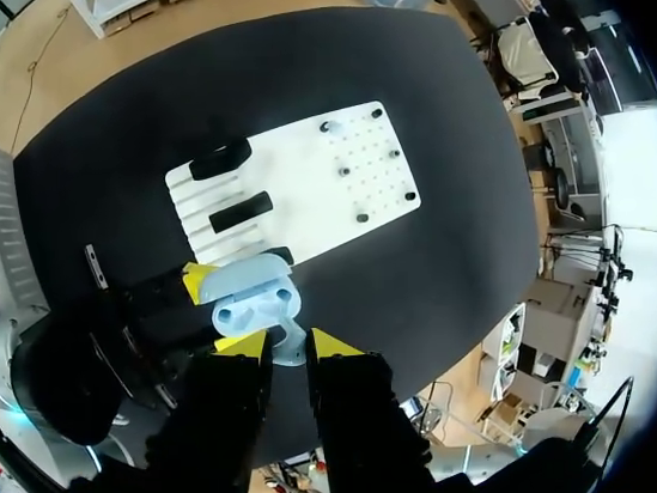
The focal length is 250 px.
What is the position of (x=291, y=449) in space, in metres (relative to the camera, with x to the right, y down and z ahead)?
(-0.050, 0.345, 0.324)

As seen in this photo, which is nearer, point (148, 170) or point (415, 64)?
point (148, 170)

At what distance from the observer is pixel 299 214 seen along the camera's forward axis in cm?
28.9

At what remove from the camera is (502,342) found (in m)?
1.254

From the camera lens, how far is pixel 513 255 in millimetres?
447

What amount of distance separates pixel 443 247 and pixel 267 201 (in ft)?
0.915

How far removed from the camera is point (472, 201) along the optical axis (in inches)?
15.25

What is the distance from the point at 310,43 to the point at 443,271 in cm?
39.9

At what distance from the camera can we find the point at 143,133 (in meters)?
0.223

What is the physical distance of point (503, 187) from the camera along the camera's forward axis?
418 mm

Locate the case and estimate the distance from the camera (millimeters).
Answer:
(249, 297), 124 millimeters

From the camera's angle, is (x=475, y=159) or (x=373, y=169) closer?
(x=373, y=169)

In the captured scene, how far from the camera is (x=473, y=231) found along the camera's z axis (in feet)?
1.292

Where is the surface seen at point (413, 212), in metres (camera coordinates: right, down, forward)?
(0.122, -0.048, 0.347)

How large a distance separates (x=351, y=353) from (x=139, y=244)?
27.4 cm

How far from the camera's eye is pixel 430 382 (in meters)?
0.403

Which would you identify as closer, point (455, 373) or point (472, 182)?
point (472, 182)

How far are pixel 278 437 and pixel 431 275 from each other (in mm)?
353
